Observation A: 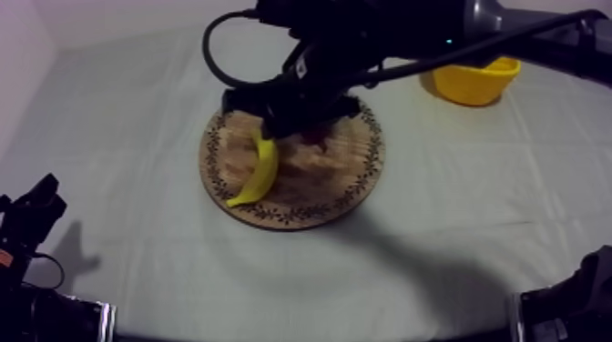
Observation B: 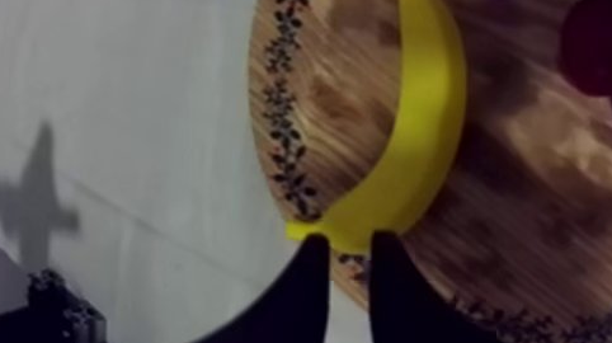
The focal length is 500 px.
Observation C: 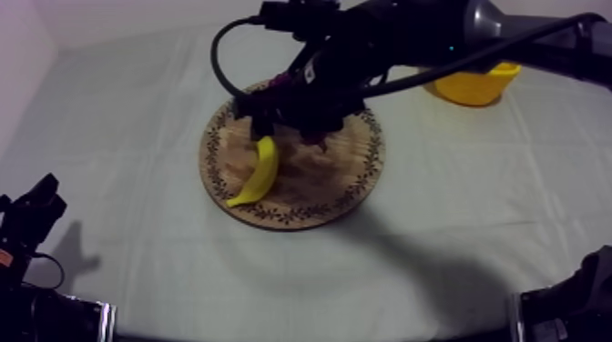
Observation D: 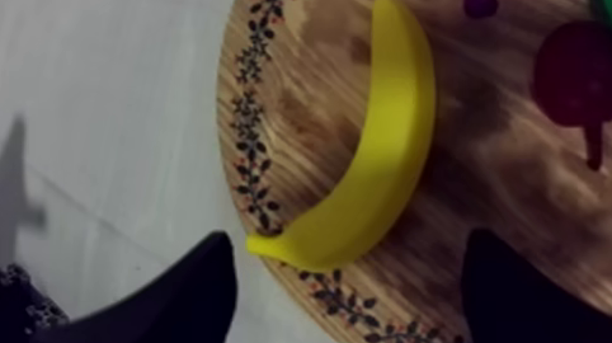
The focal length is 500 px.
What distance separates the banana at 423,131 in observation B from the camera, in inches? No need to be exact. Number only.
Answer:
8
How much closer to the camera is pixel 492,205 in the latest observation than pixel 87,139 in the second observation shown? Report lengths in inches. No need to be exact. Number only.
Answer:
6
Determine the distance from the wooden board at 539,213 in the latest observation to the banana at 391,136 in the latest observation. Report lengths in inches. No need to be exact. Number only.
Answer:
3
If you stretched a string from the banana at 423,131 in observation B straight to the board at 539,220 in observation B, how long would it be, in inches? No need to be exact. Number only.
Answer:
3
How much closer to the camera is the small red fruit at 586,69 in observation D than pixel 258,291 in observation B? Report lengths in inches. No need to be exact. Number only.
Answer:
6
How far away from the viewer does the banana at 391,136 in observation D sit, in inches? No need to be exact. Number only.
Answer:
8
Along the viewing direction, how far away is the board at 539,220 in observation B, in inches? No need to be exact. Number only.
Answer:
9
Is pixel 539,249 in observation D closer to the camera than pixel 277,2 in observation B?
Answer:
yes
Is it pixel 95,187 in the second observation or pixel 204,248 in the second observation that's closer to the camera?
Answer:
pixel 204,248 in the second observation
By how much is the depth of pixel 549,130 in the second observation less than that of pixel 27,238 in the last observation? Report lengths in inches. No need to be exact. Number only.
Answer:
7
